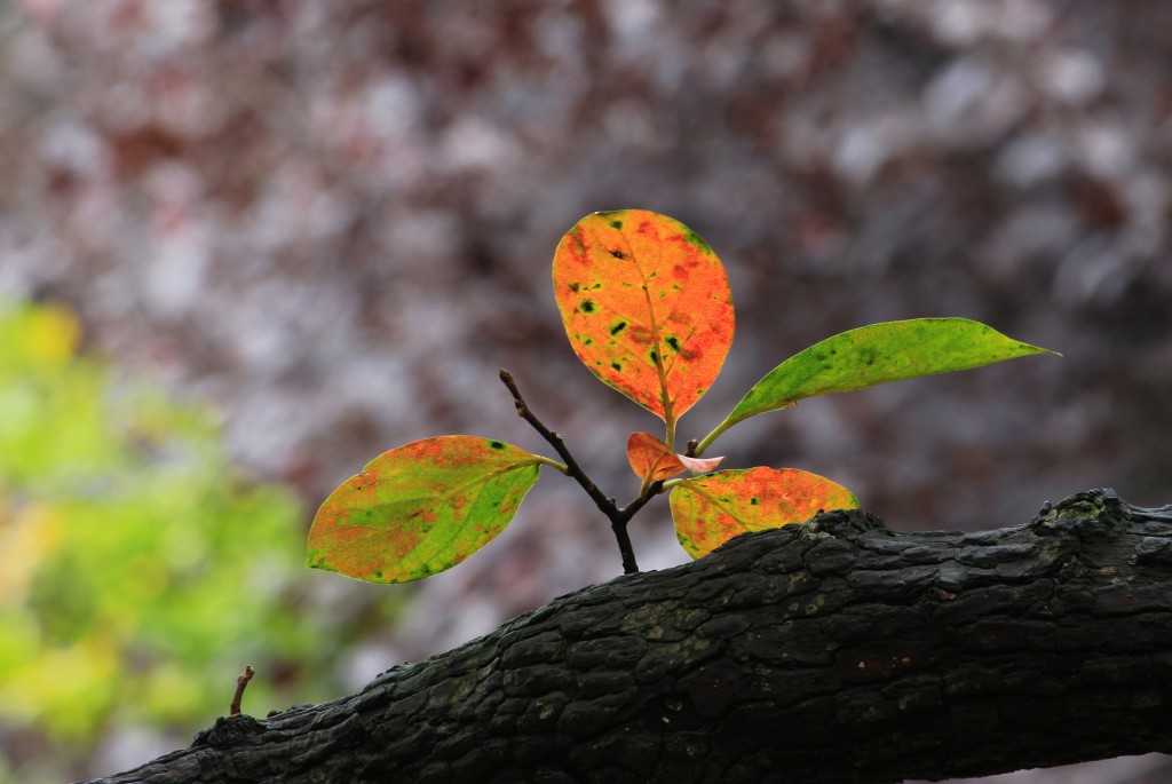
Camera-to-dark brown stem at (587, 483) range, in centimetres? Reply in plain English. The dark brown stem at (587, 483) sits 49.2 centimeters from the camera.
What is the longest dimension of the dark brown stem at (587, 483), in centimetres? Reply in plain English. End to end, the dark brown stem at (587, 483) spans about 6.7 centimeters.
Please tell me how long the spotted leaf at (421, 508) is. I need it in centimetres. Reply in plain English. Taking its longest dimension, the spotted leaf at (421, 508) measures about 7.1 centimeters.
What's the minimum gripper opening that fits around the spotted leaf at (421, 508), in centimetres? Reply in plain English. The width of the spotted leaf at (421, 508) is 3.6 centimeters.
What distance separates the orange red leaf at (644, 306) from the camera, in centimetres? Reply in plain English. From the lens, the orange red leaf at (644, 306) is about 49.8 centimeters away.
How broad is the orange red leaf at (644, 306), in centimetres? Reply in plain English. The true width of the orange red leaf at (644, 306) is 4.7 centimeters.
